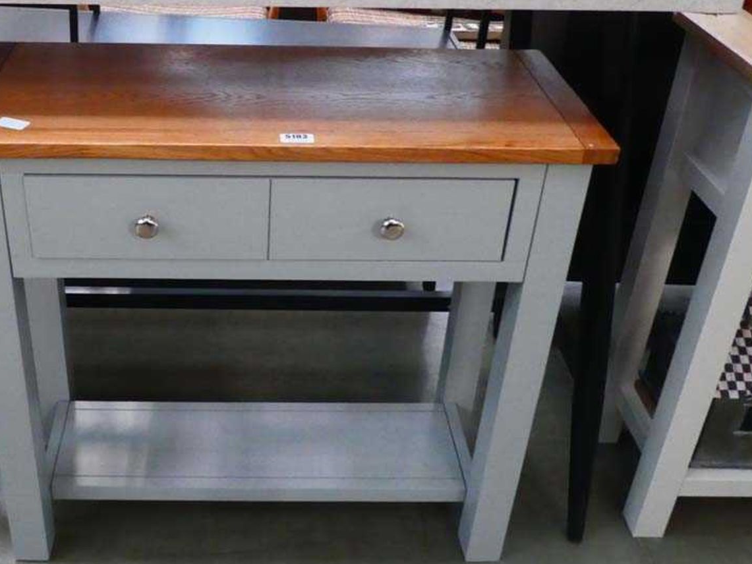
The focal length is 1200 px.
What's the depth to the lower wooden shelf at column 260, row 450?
Roughly 2.09 m from the viewpoint.
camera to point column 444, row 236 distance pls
Somewhere near 1.67 m.
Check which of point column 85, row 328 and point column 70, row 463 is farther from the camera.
Point column 85, row 328 lies farther out.
